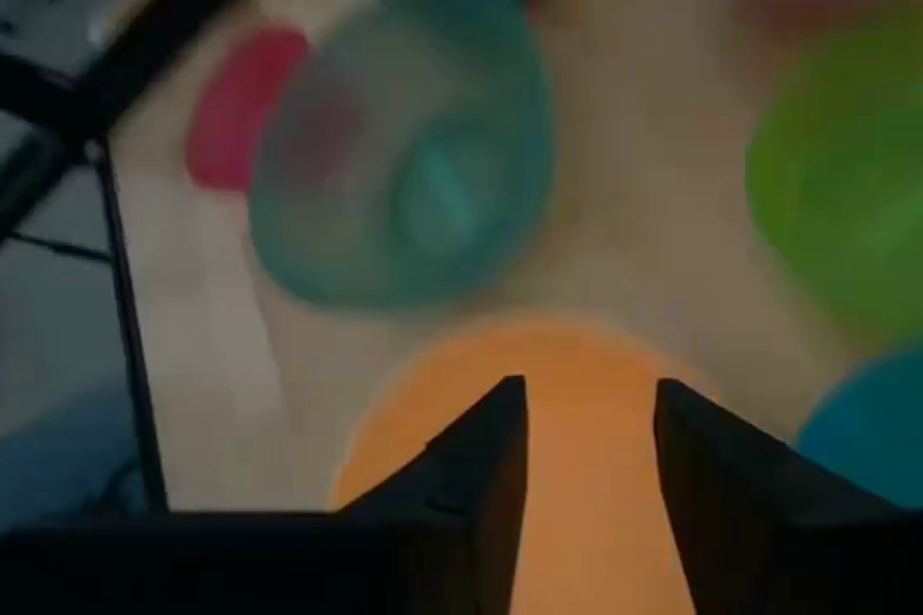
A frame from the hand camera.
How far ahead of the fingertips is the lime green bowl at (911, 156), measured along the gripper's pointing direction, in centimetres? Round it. 13
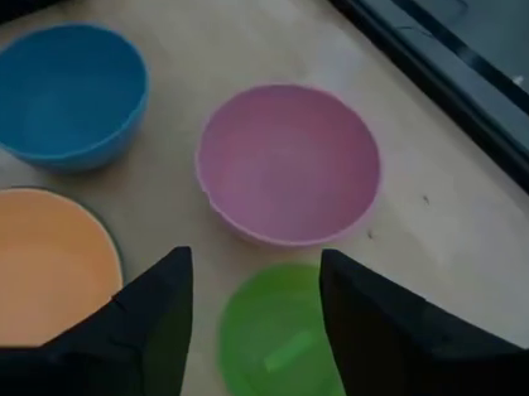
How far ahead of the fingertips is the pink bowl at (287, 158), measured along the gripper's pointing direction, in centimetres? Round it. 29
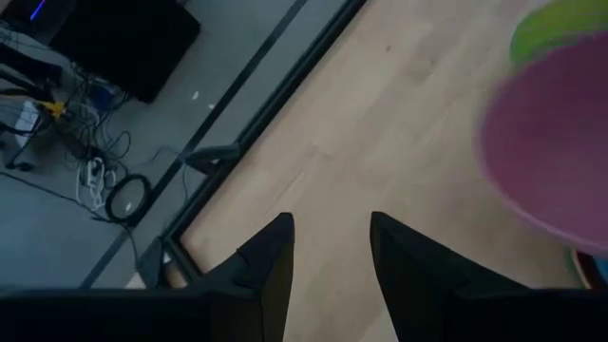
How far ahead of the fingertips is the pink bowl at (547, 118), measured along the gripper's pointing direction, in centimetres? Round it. 12
